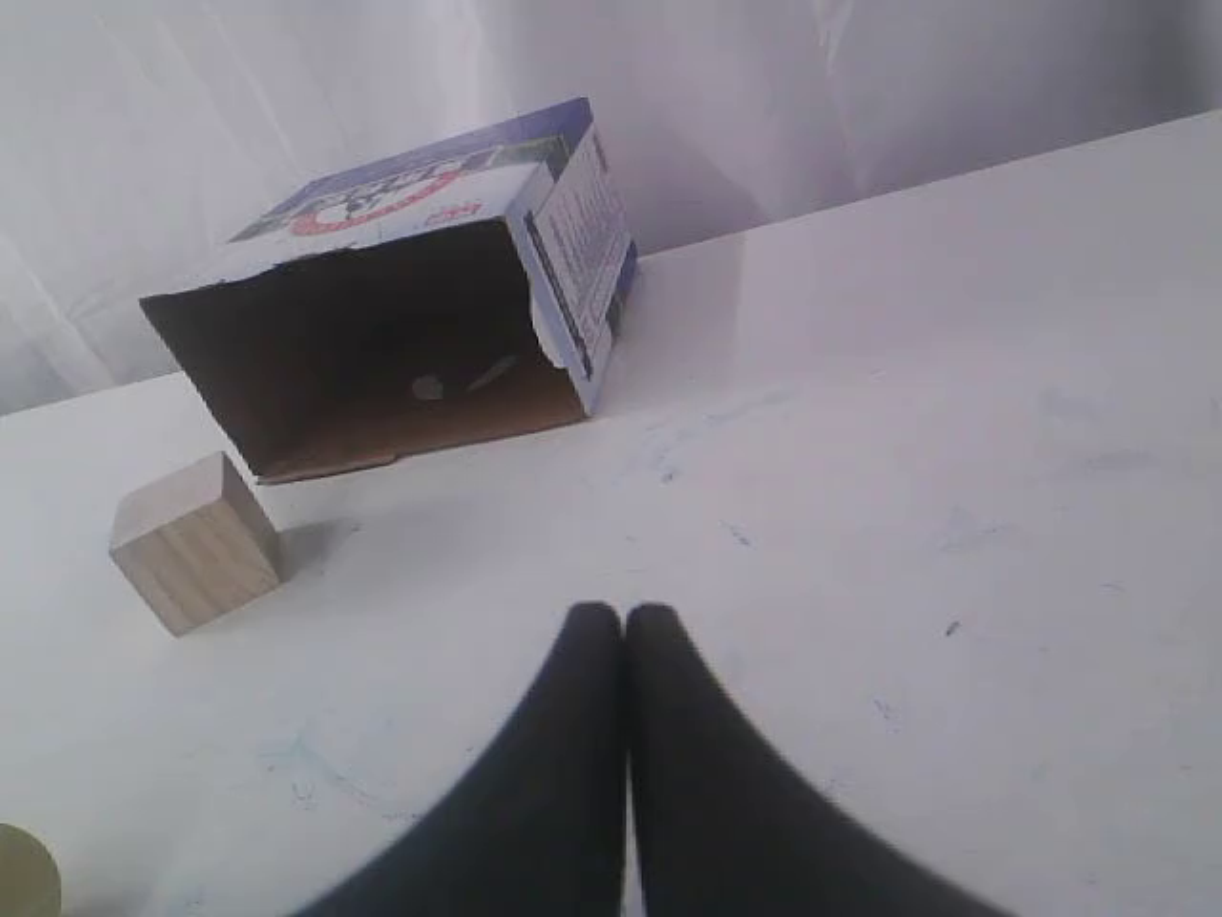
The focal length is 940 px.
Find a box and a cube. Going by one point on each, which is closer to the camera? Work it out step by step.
Box: pixel (392, 318), depth ≈ 74.6 cm
Cube: pixel (197, 543), depth ≈ 48.9 cm
Compare the depths: 48.9 < 74.6
Closer to the camera: cube
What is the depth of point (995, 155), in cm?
71.1
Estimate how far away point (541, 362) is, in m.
0.632
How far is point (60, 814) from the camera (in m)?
0.418
